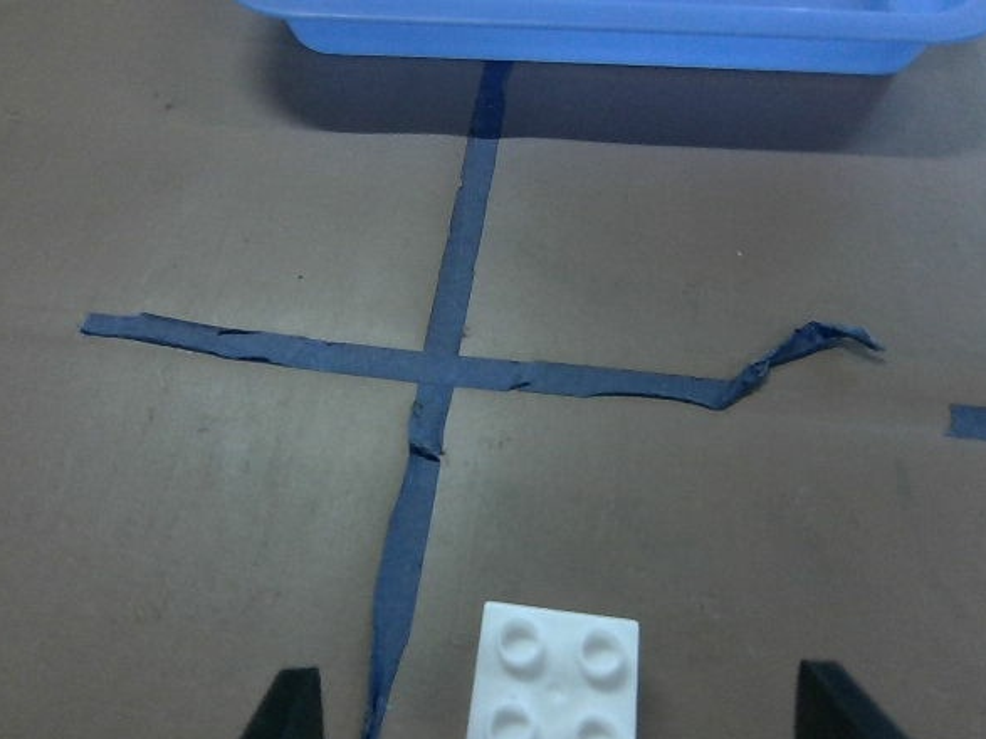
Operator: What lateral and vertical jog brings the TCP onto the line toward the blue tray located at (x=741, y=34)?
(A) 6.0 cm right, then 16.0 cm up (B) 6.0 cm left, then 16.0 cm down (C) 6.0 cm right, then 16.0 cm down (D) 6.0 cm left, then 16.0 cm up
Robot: A
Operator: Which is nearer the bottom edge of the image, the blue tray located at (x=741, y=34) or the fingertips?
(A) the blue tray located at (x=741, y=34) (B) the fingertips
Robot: B
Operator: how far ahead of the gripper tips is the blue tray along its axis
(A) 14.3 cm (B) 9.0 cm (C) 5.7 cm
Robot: B
